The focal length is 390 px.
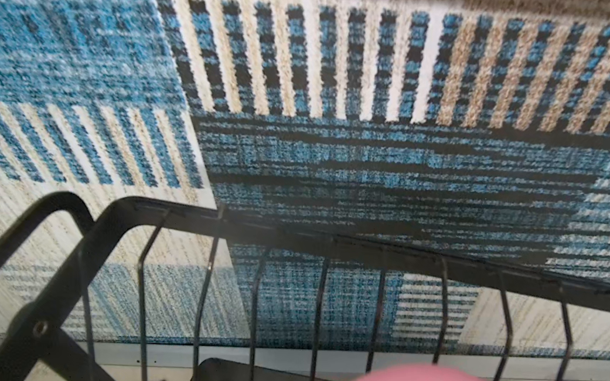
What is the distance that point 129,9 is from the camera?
200 mm

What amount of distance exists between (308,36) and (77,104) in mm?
141

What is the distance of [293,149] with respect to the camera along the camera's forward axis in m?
0.248

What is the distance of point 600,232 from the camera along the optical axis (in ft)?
0.858

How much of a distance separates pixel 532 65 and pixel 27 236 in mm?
226

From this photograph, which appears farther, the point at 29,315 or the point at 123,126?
the point at 123,126

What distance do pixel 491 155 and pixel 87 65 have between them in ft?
0.759

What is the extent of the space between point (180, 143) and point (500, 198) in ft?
0.689

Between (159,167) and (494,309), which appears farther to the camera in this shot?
(494,309)

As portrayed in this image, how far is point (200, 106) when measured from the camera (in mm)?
234

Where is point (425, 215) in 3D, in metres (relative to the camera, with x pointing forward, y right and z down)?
(0.274, 0.088, 0.017)

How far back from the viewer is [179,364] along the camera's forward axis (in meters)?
0.402

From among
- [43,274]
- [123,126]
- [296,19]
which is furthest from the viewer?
[43,274]

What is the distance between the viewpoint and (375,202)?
0.271m

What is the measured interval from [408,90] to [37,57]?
19.3 centimetres

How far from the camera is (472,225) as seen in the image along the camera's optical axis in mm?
274

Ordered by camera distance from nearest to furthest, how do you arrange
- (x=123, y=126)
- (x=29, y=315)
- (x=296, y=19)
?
(x=29, y=315) → (x=296, y=19) → (x=123, y=126)

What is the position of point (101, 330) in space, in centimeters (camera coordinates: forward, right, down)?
(43.3, -20.0, 13.1)

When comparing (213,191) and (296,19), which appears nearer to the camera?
(296,19)

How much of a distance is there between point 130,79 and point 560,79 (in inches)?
9.02

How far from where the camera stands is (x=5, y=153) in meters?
0.281

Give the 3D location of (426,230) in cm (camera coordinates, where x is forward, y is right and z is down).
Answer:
(28.5, 9.2, 2.7)

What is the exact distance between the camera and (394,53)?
0.194m
